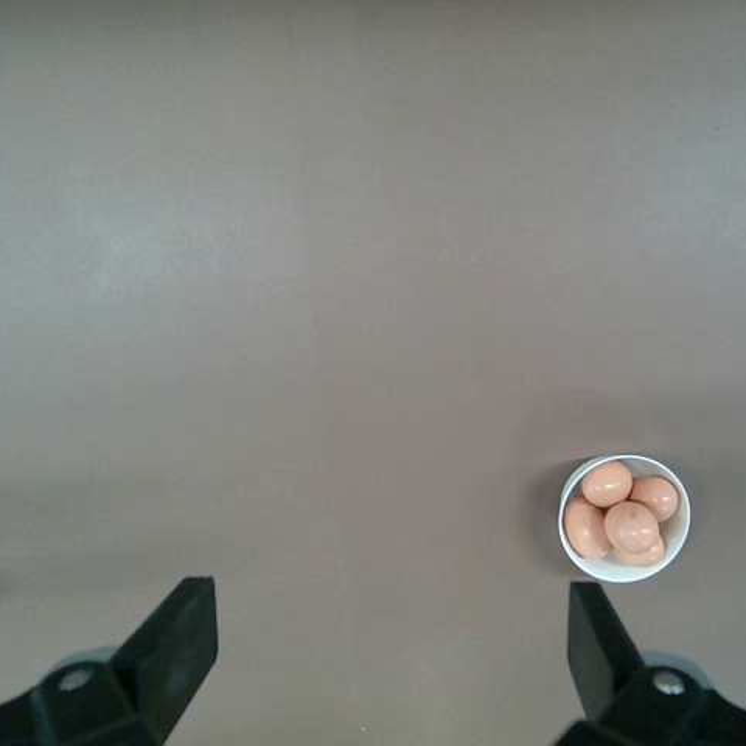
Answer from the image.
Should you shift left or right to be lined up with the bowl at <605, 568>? Right for the bowl at <605, 568>.
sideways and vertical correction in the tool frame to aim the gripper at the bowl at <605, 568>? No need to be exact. Shift 0.17 metres to the right and 0.16 metres down.
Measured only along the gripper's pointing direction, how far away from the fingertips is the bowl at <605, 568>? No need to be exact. Estimated 0.36 metres.
